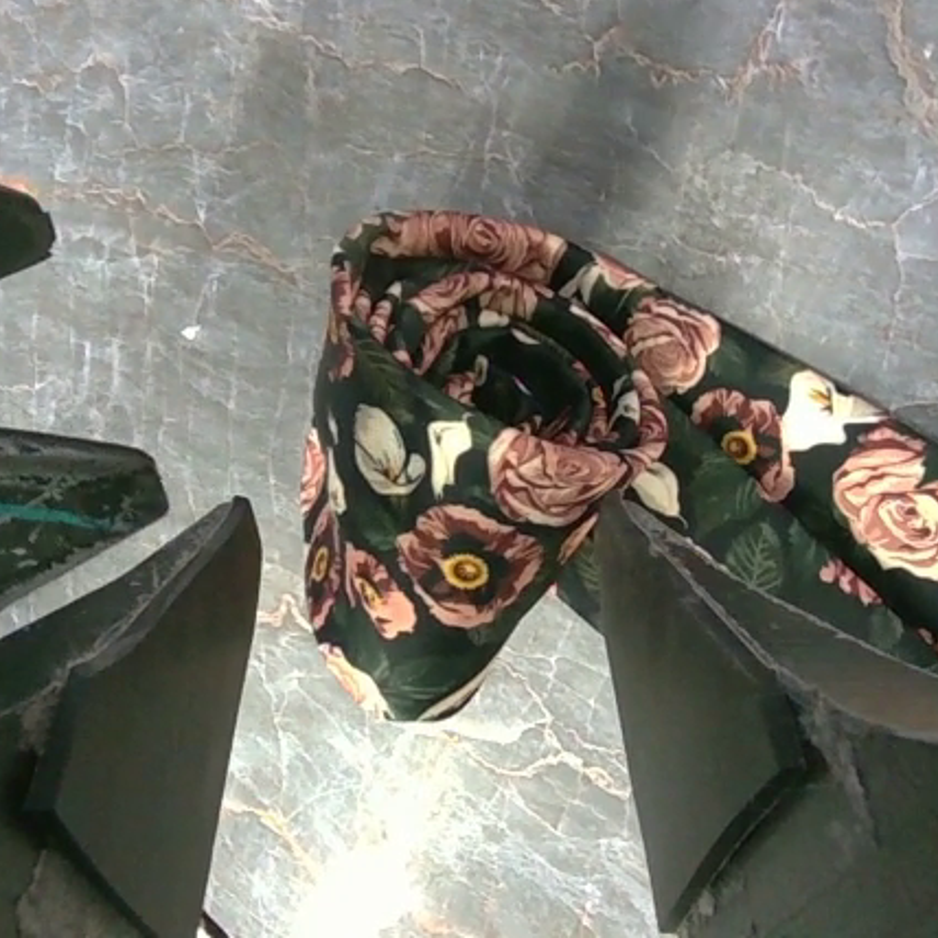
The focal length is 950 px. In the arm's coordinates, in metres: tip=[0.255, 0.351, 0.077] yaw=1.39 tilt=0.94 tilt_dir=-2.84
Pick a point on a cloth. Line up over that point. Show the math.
Cloth: pixel (533, 384)
Spot straight below the gripper: (425, 521)
Gap right in the picture ≈ -0.003 m
Gap up in the picture ≈ 0.020 m
Picture right, in the arm's axes = (cos(yaw), sin(yaw)) = (cos(1.39), sin(1.39)) = (0.180, 0.984)
Picture up, in the arm's axes = (-sin(yaw), cos(yaw)) = (-0.984, 0.180)
Move = gap right × picture right + gap up × picture up = -0.003 × (0.180, 0.984) + 0.020 × (-0.984, 0.180) = (-0.020, 0.001) m
Goal = tip + move = (0.255, 0.351) + (-0.020, 0.001) = (0.235, 0.352) m
Distance to move = √((-0.020)² + 0.001²) = 0.02002 m
Lined up before moving (within 0.02 m)? 0.02002 ≥ 0.02, so no
